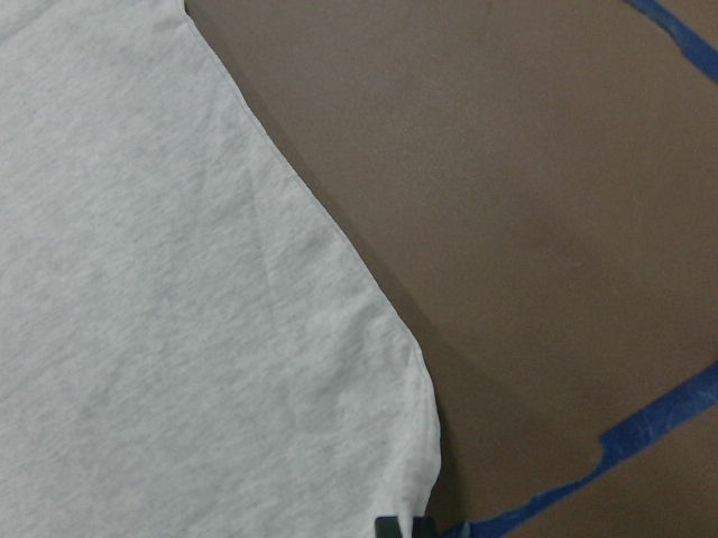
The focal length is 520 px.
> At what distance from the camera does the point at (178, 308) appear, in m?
The camera is 0.230 m from the point at (178, 308).
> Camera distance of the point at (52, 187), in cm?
Its depth is about 27.5 cm.
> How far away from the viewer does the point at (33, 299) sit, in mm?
That's 255 mm.
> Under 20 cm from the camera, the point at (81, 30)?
Nope.
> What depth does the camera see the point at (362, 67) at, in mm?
Around 243 mm.
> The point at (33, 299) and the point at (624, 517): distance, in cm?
~26.9 cm
